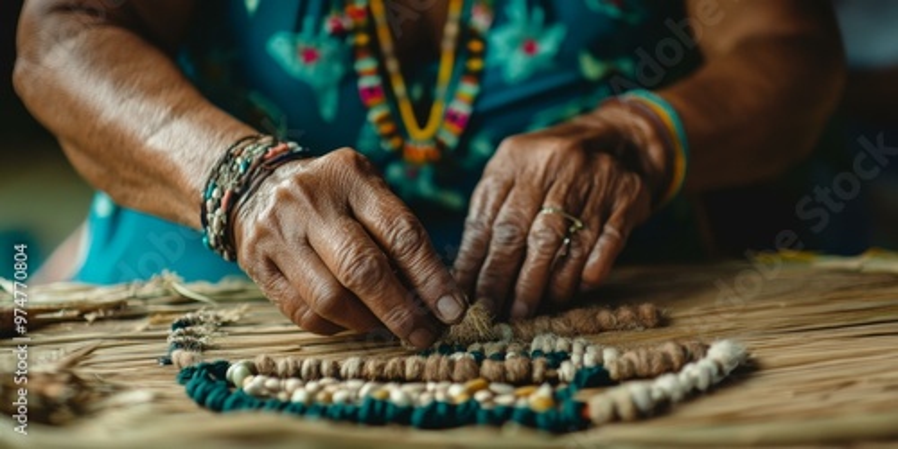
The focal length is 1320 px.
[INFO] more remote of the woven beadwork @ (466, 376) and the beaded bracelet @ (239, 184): the beaded bracelet
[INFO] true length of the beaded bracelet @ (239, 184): 3.0in
